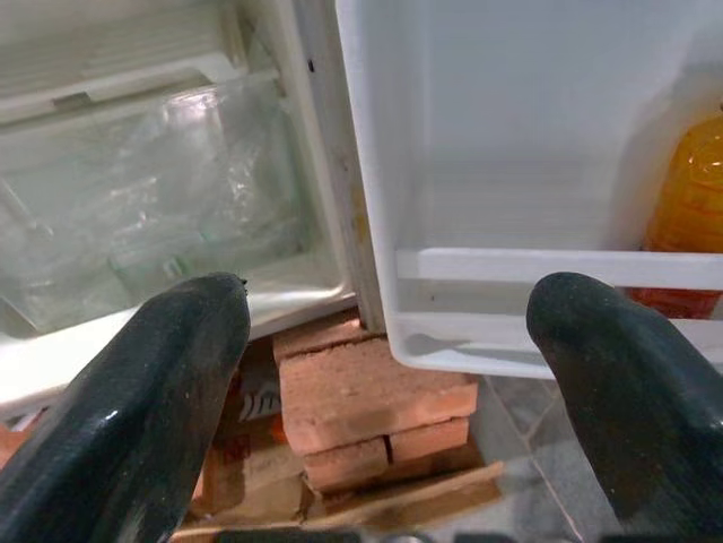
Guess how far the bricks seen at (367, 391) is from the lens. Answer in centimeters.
48.6
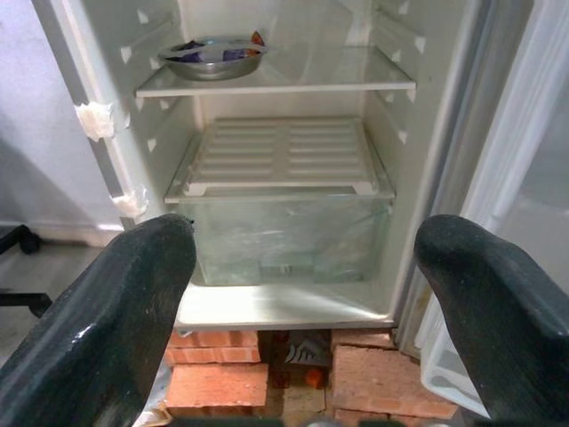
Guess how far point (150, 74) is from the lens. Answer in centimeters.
53.1
